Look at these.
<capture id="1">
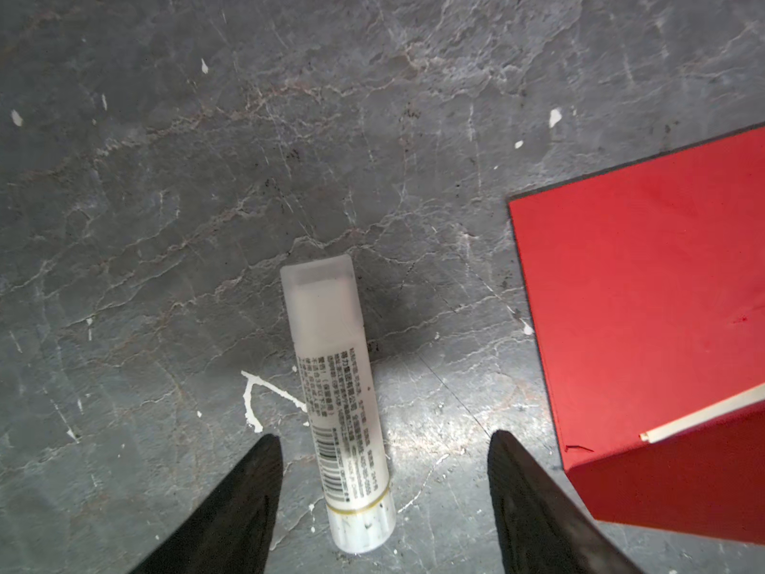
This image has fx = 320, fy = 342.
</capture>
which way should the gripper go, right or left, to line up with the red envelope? right
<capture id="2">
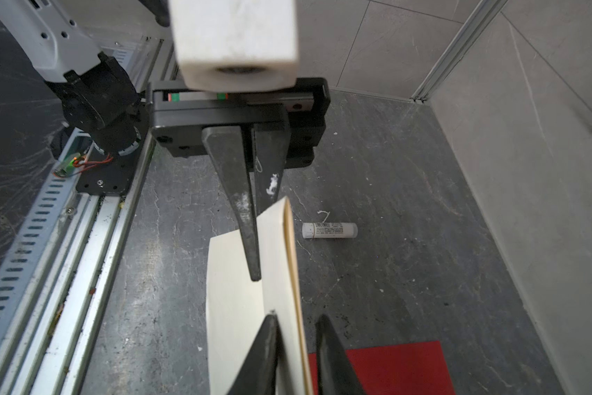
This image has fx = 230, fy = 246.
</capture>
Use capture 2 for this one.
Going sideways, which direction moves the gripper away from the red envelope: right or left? left
